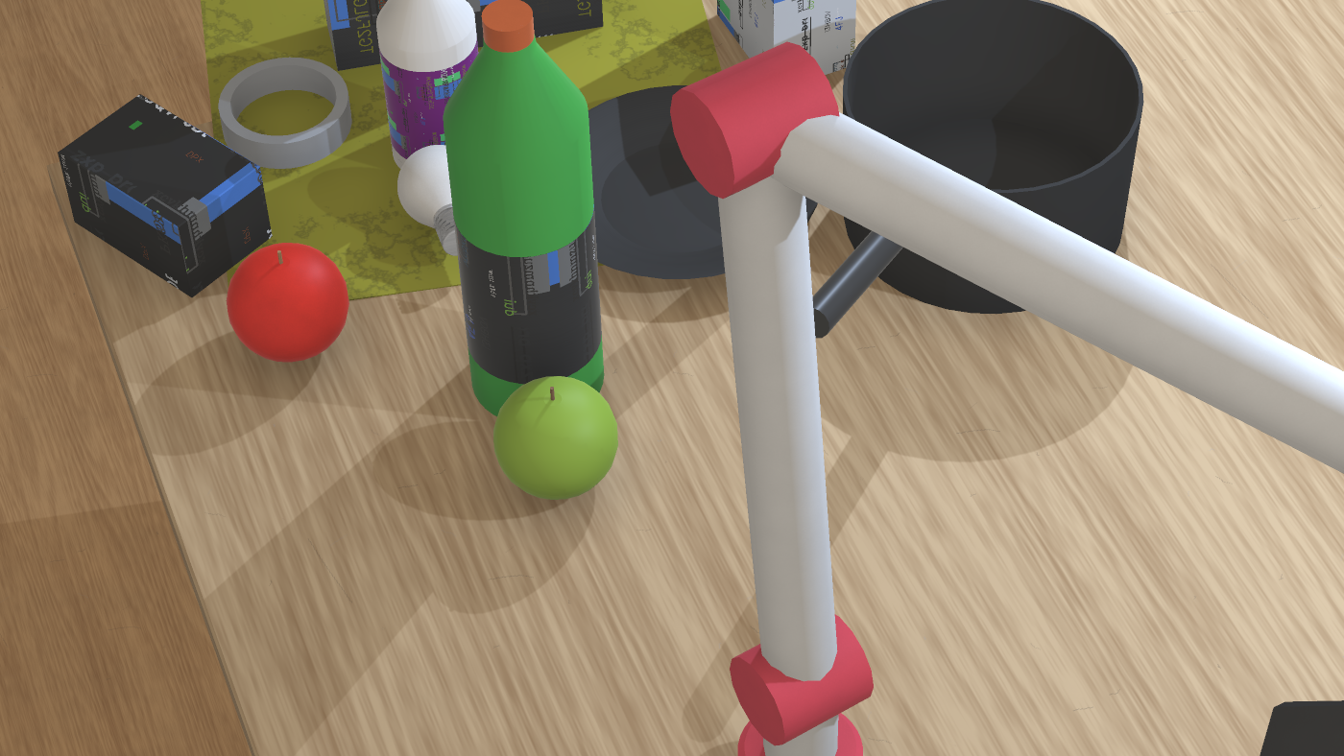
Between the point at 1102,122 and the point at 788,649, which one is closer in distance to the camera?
the point at 788,649

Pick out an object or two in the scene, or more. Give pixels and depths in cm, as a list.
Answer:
- pot (993, 129): 207.3 cm
- box (166, 195): 195.2 cm

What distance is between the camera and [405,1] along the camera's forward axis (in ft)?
6.43

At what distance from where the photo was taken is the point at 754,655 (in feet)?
5.27

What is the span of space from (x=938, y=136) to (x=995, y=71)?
6.2cm

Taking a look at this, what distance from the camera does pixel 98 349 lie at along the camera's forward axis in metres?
2.96

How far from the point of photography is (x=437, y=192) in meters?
1.98

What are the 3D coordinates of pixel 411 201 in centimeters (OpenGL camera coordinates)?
(-17.9, 12.1, -199.0)

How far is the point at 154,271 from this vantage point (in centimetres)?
199.5

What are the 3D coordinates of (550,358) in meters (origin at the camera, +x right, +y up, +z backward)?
(-0.077, 0.013, -1.851)

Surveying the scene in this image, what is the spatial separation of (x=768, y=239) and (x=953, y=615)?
0.46 m

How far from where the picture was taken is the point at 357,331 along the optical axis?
1.96 metres

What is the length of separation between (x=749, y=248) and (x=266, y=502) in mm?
567

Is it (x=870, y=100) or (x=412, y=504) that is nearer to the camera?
(x=412, y=504)

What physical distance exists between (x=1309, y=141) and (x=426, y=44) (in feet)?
2.07

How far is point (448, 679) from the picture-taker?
175.6 centimetres

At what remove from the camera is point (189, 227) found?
194.1cm
